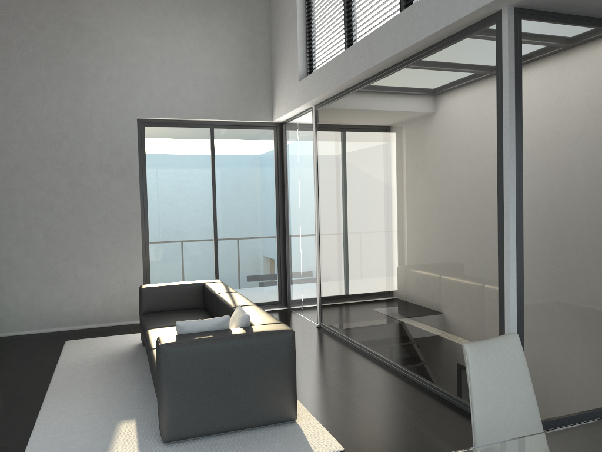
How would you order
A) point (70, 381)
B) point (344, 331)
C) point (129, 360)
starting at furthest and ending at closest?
1. point (344, 331)
2. point (129, 360)
3. point (70, 381)

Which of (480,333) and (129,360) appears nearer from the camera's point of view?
(480,333)

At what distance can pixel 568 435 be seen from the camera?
172 centimetres

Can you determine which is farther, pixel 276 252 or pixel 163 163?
pixel 276 252

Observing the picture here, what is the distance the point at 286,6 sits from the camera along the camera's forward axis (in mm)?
6690

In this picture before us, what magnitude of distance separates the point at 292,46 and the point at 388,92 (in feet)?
7.71

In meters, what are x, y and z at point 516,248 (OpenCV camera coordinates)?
(1.36, 0.14, 3.29)

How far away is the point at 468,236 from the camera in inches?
144

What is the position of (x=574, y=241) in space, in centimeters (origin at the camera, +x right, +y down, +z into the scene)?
(181, 10, 345)

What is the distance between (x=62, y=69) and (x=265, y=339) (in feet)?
16.0

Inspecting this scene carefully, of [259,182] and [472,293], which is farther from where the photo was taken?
[259,182]

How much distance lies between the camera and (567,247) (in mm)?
3432

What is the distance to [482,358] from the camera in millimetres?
2032

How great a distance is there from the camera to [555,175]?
338 cm

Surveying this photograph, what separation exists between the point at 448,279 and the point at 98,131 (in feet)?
16.0

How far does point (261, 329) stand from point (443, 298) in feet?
4.64

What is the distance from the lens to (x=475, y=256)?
3.59m

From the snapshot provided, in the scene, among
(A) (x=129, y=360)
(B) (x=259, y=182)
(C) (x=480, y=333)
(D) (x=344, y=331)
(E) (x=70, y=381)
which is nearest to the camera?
(C) (x=480, y=333)

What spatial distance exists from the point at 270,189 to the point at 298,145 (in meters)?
0.96

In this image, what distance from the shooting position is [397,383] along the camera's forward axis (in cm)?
436

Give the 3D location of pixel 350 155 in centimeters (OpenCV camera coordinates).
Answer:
(51, -73, 542)

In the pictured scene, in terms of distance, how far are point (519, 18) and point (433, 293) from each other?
6.67 feet

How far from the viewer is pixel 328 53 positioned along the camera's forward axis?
19.2 ft
